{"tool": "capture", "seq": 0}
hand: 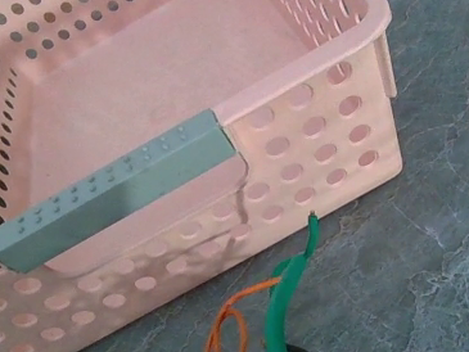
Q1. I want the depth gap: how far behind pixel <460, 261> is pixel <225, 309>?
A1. approximately 31 mm

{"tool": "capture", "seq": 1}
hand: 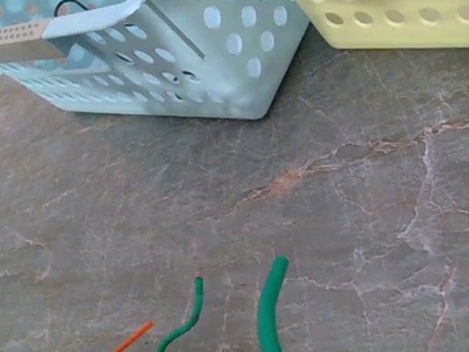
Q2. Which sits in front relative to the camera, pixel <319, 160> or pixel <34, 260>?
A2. pixel <319, 160>

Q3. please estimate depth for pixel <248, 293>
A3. approximately 196 mm

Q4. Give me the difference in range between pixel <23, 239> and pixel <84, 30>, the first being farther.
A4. approximately 129 mm

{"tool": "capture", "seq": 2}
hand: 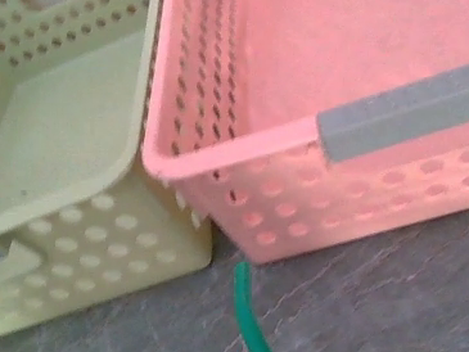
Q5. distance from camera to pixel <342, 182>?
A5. approximately 188 mm

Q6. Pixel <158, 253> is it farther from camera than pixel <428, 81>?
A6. yes

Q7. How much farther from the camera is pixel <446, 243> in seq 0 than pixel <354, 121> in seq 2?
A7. 33 mm

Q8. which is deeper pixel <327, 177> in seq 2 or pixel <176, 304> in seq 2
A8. pixel <176, 304> in seq 2

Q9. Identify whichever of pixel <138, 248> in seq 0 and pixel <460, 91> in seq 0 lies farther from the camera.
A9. pixel <460, 91> in seq 0

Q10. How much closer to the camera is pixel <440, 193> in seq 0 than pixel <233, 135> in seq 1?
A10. 51 mm

